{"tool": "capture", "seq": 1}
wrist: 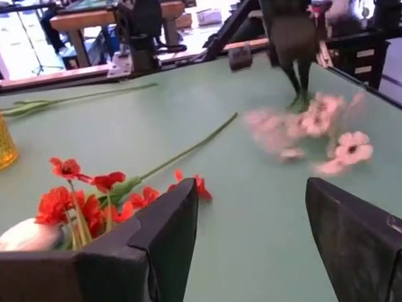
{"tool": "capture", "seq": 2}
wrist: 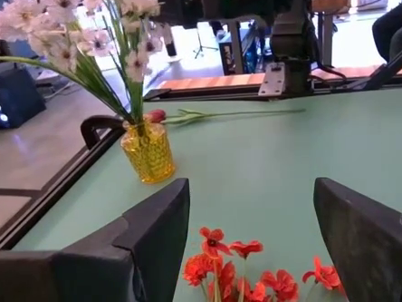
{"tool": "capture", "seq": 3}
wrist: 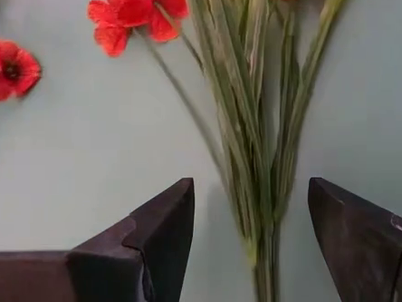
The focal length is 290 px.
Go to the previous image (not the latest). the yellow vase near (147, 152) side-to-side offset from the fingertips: Left: 5.0 in.
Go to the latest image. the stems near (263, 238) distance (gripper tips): 1.1 in.
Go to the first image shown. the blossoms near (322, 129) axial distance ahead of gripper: 9.8 in.
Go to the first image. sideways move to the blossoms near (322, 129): Right: 4.3 in.
